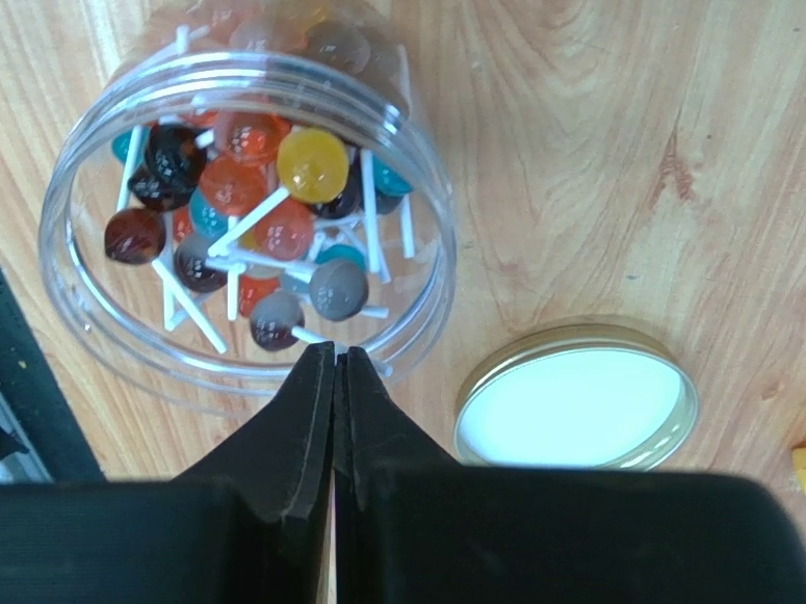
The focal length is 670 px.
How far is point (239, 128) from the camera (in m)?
0.127
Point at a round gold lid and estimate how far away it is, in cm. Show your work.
Position in the image: (578, 400)
Opposite edges: (460, 392), (698, 398)
Apparent size = sqrt((698 - 460)^2 + (398 - 392)^2) = 238 px
Actual size: about 9.0 cm
Distance from the camera = focal length * actual size / apparent size = 670 * 9.0 / 238 = 25.3 cm
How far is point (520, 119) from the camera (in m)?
0.177
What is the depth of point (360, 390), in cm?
11.0
